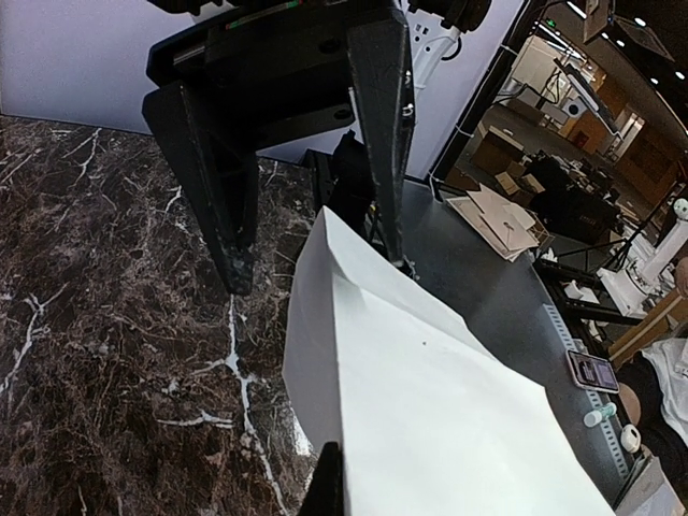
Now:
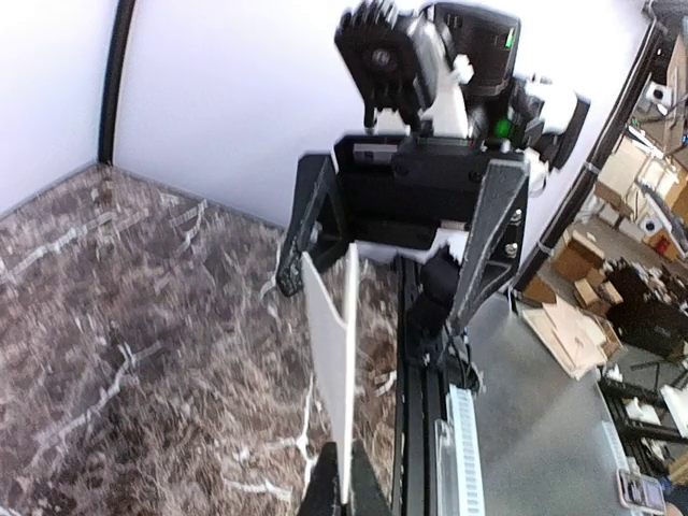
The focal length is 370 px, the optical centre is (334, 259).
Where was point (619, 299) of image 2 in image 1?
[542, 189]
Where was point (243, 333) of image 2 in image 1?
[152, 255]
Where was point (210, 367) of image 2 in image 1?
[122, 298]
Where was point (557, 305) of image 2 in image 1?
[482, 192]
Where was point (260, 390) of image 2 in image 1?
[179, 313]
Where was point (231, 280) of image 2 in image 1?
[134, 202]
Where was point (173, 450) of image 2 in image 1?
[99, 399]
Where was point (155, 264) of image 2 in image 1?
[52, 203]
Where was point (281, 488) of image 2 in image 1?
[219, 417]
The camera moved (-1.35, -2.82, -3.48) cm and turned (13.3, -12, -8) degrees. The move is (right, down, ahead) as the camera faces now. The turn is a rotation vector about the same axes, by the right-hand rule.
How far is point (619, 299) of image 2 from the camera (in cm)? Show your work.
Same point in image 1: (542, 189)
Lens distortion: too large to triangulate
Depth by eye ≈ 267.6 cm
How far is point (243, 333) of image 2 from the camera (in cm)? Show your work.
Same point in image 1: (152, 255)
Lens distortion: too large to triangulate
Depth by eye ≈ 47.5 cm
